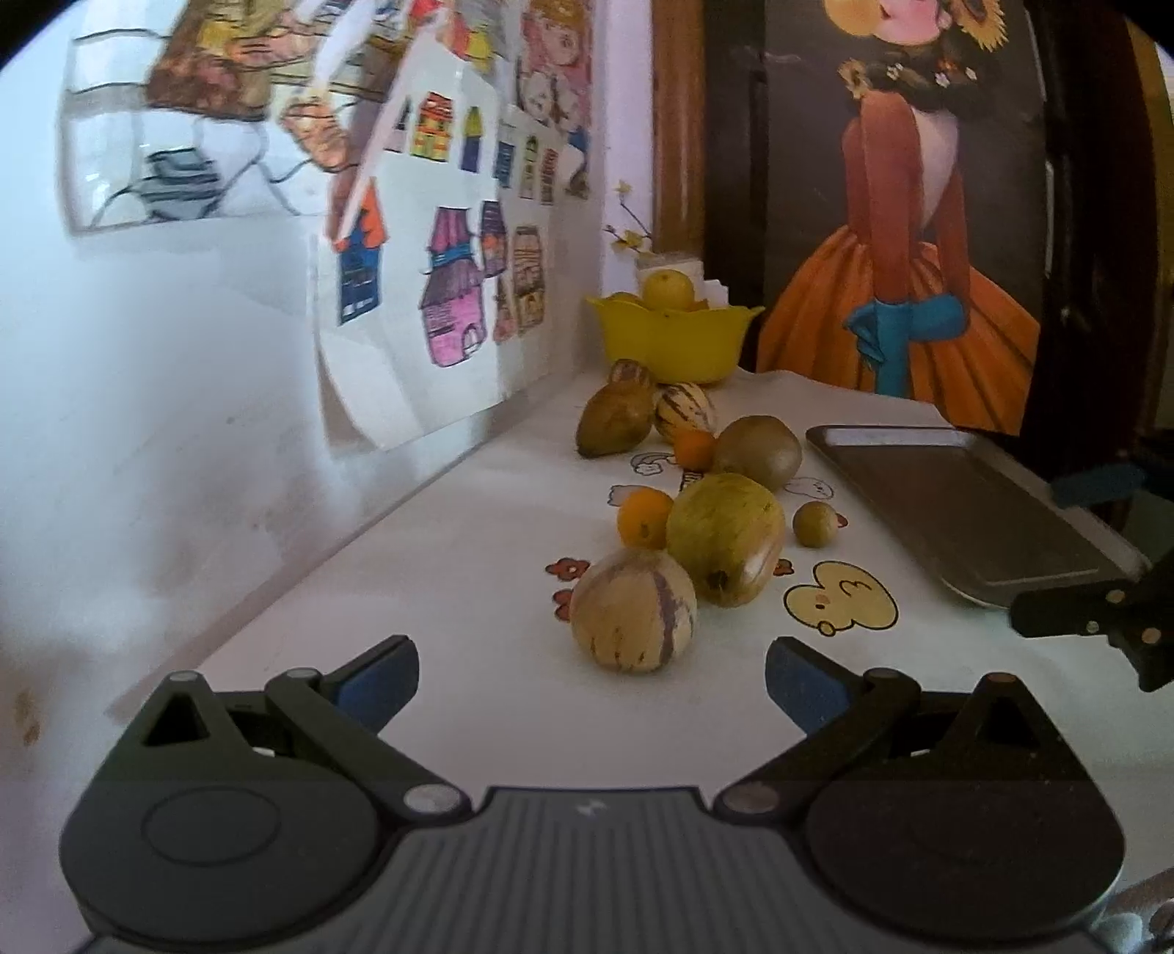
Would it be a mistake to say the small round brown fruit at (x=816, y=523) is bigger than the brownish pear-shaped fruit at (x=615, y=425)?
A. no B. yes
B
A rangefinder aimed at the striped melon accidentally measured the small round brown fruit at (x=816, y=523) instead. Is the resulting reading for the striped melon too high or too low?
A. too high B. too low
A
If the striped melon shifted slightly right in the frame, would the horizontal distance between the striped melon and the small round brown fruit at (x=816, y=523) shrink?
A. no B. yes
B
